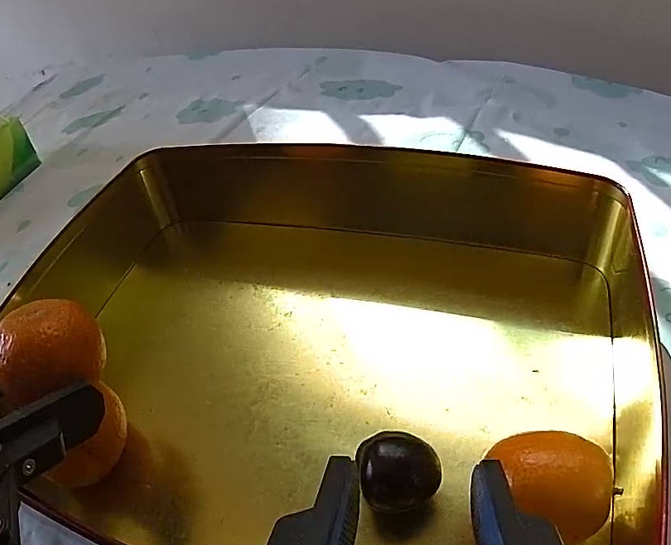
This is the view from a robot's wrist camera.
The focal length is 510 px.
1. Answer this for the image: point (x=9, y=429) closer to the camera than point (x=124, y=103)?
Yes.
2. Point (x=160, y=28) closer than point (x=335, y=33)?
No.
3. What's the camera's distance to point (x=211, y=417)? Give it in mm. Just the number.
185
